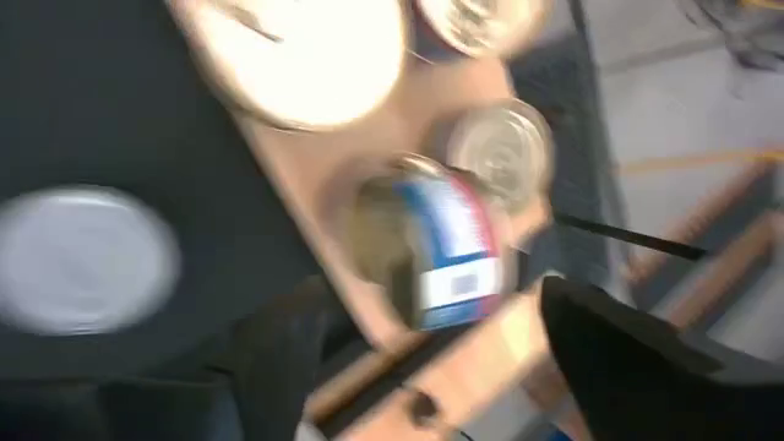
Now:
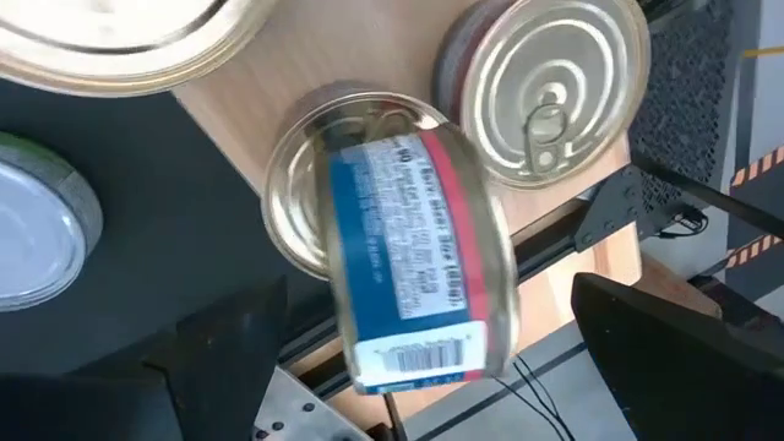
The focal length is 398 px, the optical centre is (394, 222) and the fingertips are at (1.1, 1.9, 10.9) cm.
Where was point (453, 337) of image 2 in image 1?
[480, 268]
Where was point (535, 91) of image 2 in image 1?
[493, 162]
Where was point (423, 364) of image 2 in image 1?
[463, 289]
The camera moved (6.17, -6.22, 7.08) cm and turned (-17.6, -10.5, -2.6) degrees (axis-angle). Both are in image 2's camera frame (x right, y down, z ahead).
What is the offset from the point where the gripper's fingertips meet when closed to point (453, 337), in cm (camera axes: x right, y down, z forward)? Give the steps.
Same point in image 1: (480, 268)
Lens distortion: small
With the camera's turn undone = (480, 268) rotated by (17.6, 10.5, 2.6) degrees = (563, 149)
Shift in y = 149 - 337 = -188 px
Pixels from centre = 149 - 222 = -73 px
Depth = (focal length * move down - pixels from centre * move ahead) / shift = (398 * (-6.22) - (-73) * 7.08) / (-188) = (-2475.56 - (-516.84)) / (-188) = -1958.72 / (-188) = 10.4 cm
Right of the camera = (x - centre x) * depth / focal length = (453 - 394) * 10.4 / 398 = 1.5 cm
Down from the camera = (y - centre y) * depth / focal length = (337 - 222) * 10.4 / 398 = 3.0 cm
Offset = (right, down, depth) - fingertips = (1.5, 3.0, 10.4) - (1.1, 1.9, 10.9) = (0.4, 1.1, -0.5) cm
Between the fingers? yes
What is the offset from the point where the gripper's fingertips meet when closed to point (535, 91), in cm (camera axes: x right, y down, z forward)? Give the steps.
Same point in image 1: (493, 162)
Lens distortion: small
With the camera's turn undone = (493, 162) rotated by (17.6, 10.5, 2.6) degrees = (597, 24)
Shift in y = 24 - 91 = -67 px
Pixels from centre = 24 - 222 = -198 px
Depth = (focal length * move down - pixels from centre * move ahead) / shift = (398 * (-6.22) - (-198) * 7.08) / (-67) = (-2475.56 - (-1401.84)) / (-67) = -1073.72 / (-67) = 16.0 cm
Right of the camera = (x - centre x) * depth / focal length = (535 - 394) * 16.0 / 398 = 5.7 cm
Down from the camera = (y - centre y) * depth / focal length = (91 - 222) * 16.0 / 398 = -5.3 cm
Offset = (right, down, depth) - fingertips = (5.7, -5.3, 16.0) - (1.1, 1.9, 10.9) = (4.6, -7.2, 5.1) cm
Between the fingers? no
